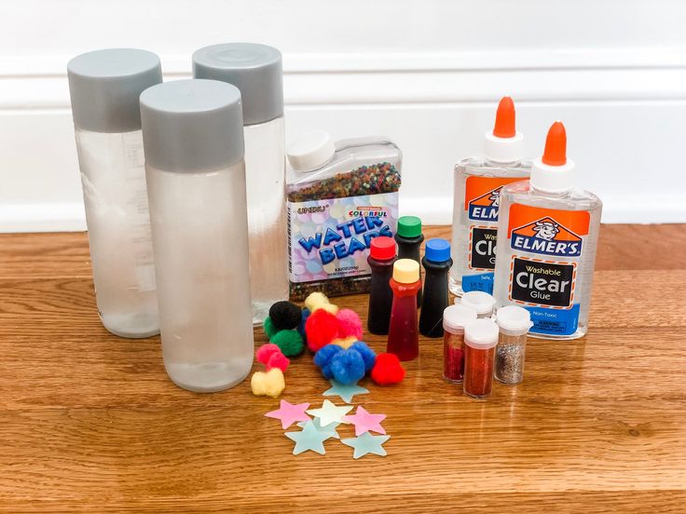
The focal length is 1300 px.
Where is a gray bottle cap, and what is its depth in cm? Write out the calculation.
Pixel: (192, 126)
Opposite edges: (143, 124), (242, 127)
Size in pixels = √((242 - 143)² + (127 - 124)²) = 99 px
True size ≈ 5.9 cm
Distance = focal length · true size / size in pixels = 1300 · 5.9 / 99 = 77.5 cm
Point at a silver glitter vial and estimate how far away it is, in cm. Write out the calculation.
Pixel: (511, 344)
Opposite edges: (508, 384), (514, 305)
Size in pixels = √((514 - 508)² + (384 - 305)²) = 79 px
True size ≈ 5.1 cm
Distance = focal length · true size / size in pixels = 1300 · 5.1 / 79 = 83.9 cm
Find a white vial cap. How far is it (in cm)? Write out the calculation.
Pixel: (310, 151)
Opposite edges: (289, 162), (332, 141)
Size in pixels = √((332 - 289)² + (162 - 141)²) = 48 px
True size ≈ 3.4 cm
Distance = focal length · true size / size in pixels = 1300 · 3.4 / 48 = 92.1 cm
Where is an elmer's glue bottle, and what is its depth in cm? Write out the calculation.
Pixel: (549, 244)
Opposite edges: (547, 337), (555, 123)
Size in pixels = √((555 - 547)² + (337 - 123)²) = 214 px
True size ≈ 14.6 cm
Distance = focal length · true size / size in pixels = 1300 · 14.6 / 214 = 88.7 cm
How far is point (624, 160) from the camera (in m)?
1.12
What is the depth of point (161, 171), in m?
0.78
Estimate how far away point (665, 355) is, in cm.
88.5
